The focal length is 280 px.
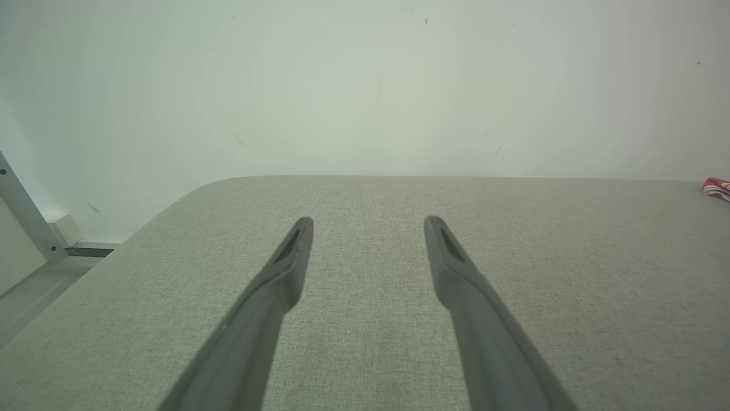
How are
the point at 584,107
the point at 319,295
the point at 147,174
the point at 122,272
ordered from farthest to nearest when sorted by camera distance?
the point at 147,174 → the point at 584,107 → the point at 122,272 → the point at 319,295

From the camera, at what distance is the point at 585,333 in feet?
0.694

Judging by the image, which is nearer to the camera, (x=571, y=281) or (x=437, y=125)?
(x=571, y=281)

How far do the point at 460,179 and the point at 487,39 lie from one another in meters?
0.303

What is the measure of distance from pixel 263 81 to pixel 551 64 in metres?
0.593

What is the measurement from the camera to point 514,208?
36.4 centimetres

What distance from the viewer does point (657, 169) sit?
638 millimetres

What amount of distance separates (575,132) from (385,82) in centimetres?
44.1

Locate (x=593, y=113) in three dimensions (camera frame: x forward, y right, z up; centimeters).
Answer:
(58.6, 49.9, 22.9)

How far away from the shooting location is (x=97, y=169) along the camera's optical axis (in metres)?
0.683

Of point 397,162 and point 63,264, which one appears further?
point 63,264

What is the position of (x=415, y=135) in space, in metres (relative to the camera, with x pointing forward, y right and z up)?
(0.624, 0.111, 0.186)

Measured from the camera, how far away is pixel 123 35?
53.7 cm

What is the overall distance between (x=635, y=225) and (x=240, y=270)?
47.0cm

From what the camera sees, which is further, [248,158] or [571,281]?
[248,158]

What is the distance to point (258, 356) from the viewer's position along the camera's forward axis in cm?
6.7

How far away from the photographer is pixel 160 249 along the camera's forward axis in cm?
32.0

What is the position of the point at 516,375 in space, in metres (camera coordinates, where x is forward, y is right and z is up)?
(0.056, 0.031, -0.033)

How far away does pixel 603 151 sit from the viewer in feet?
2.048

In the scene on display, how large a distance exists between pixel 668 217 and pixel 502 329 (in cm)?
47.4

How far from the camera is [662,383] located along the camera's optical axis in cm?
17.9

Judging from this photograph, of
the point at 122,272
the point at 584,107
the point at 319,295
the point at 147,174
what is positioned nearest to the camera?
the point at 319,295

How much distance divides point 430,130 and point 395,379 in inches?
21.28
